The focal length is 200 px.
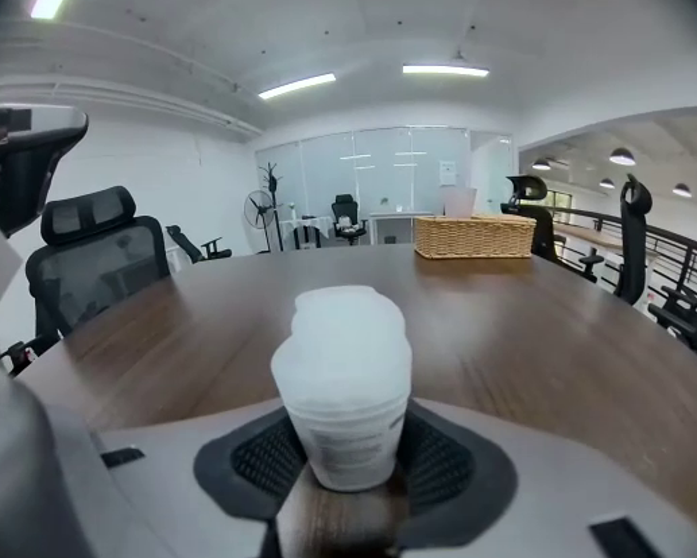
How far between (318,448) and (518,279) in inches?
15.23

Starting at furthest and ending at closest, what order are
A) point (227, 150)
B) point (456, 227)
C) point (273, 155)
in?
point (273, 155)
point (227, 150)
point (456, 227)

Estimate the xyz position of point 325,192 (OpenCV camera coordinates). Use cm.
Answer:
(-45.4, -172.1, 388.5)

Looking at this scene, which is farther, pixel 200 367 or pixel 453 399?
pixel 200 367

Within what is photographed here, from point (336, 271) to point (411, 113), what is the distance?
4.165 meters

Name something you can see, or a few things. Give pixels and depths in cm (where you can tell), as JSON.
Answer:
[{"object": "domed lid", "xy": [347, 313]}, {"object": "wicker basket", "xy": [473, 236], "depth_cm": 40.4}, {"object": "cotton swab container", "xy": [339, 371]}]

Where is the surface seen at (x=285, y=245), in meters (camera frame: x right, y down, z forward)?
(-1.298, -0.688, 4.087)

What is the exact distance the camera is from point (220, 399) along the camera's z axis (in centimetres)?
12.6

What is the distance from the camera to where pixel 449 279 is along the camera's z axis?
0.316 metres

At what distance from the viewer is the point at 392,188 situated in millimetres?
3605

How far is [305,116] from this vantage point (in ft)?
11.339

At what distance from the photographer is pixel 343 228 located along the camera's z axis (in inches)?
145.95

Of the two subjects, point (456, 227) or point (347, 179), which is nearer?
point (456, 227)

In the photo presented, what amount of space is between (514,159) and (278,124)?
4643 millimetres

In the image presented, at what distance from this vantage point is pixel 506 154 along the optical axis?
9.884 ft

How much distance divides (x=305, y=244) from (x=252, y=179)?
2.005 metres

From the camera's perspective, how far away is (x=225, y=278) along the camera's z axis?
460 mm

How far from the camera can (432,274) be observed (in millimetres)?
346
